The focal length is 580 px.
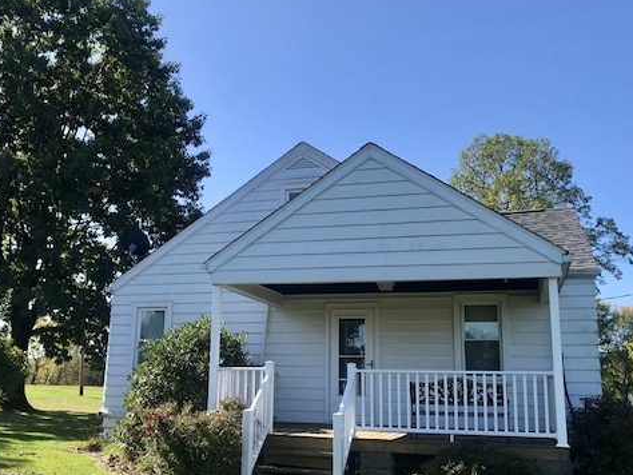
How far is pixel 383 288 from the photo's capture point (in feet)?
36.3

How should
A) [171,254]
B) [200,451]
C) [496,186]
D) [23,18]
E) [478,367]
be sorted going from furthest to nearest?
[496,186]
[23,18]
[171,254]
[478,367]
[200,451]

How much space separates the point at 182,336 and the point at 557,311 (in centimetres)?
673

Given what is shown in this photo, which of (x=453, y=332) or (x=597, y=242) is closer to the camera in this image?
(x=453, y=332)

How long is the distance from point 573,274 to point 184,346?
7272 mm

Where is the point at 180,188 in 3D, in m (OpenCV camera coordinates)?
(-6.16, -2.20, 26.23)

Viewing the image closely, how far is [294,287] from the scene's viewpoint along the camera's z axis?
11.5 m

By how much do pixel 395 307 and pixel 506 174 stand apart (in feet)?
78.4

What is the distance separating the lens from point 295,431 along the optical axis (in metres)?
9.75

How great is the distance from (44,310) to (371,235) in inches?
620

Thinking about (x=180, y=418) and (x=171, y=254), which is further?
(x=171, y=254)

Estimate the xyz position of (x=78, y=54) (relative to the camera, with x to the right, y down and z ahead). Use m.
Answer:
(-9.49, -7.29, 23.00)

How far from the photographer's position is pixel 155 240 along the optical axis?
26192 millimetres

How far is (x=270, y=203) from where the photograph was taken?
43.8 ft

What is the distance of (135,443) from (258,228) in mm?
4419

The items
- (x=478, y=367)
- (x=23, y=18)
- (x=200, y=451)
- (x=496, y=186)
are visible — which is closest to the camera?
(x=200, y=451)

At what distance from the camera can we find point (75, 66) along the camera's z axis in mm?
23143

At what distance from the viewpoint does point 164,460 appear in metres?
8.21

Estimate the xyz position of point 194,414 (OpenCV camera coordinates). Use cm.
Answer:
(-194, 281, 903)

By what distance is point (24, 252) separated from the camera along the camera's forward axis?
21.1 m

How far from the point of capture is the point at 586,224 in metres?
34.6

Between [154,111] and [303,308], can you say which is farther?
[154,111]

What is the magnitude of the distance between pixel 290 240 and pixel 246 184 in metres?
4.57
